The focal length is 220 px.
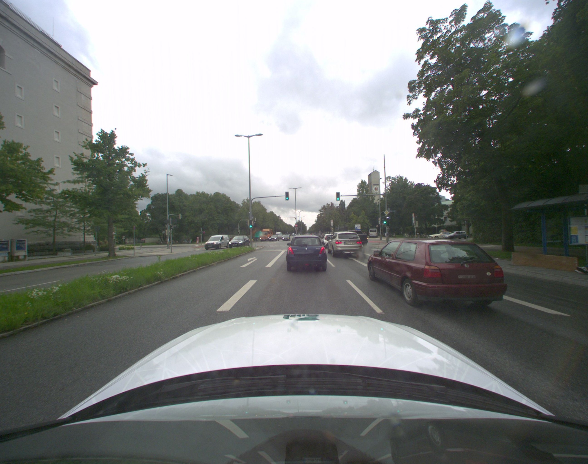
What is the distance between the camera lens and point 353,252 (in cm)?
1337

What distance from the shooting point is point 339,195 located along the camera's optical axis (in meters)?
24.1

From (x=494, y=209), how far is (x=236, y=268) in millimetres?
22111

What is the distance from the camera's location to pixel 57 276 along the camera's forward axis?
402 inches

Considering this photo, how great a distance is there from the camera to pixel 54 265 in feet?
46.6

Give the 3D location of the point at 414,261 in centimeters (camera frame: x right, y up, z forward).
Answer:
(244, -64, 464)

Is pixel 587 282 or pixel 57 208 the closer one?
pixel 587 282

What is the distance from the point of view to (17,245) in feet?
54.6

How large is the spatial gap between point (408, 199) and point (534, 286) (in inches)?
2076

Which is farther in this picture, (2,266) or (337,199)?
(337,199)

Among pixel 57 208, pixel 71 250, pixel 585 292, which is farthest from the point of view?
pixel 71 250

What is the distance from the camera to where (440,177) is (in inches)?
567

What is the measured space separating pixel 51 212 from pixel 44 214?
902 mm

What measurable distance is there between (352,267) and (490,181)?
1322 centimetres

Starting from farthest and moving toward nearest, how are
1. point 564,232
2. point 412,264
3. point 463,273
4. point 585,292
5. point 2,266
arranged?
point 2,266
point 564,232
point 585,292
point 412,264
point 463,273

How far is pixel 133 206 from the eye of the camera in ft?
63.2

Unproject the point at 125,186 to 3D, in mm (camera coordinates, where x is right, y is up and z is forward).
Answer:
(-14413, 3645, 18323)

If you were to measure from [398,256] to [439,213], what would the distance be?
55.7 m

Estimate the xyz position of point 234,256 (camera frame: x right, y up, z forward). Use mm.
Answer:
(-4275, -1704, 14805)

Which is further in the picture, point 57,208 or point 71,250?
point 71,250

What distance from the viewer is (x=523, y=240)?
17.1m

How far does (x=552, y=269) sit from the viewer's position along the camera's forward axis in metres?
7.91

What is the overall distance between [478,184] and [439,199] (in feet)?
135
